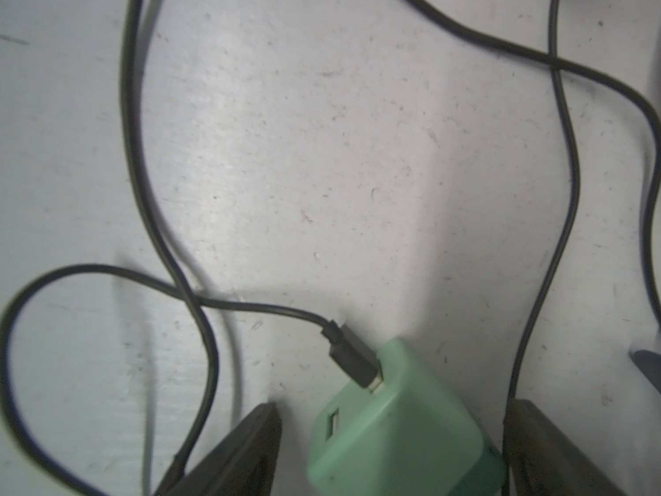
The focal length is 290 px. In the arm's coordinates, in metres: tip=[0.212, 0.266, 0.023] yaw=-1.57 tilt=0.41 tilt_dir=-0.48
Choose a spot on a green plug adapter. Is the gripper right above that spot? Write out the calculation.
Green plug adapter: pixel (402, 425)
Going straight down, the gripper lands at: (384, 412)
Offset right in the image ≈ 0.000 m
Offset up in the image ≈ 0.009 m (measured in the arm's xy plane; from this camera angle, the point appears below the landing spot)
Image right, in the arm's axes = (cos(yaw), sin(yaw)) = (cos(-1.57), sin(-1.57)) = (0.001, -1.000)
Image up, in the arm's axes = (-sin(yaw), cos(yaw)) = (1.000, 0.001)
Move = offset right * image right + offset up * image up = 0.000 * (0.001, -1.000) + 0.009 * (1.000, 0.001) = (0.009, 0.000) m
Goal = tip + move = (0.212, 0.266) + (0.009, 0.000) = (0.221, 0.266) m
Length of the move = sqrt(0.009^2 + 0.000^2) = 0.009 m
Lined up (within 0.02 m)? 0.009 < 0.02, so yes
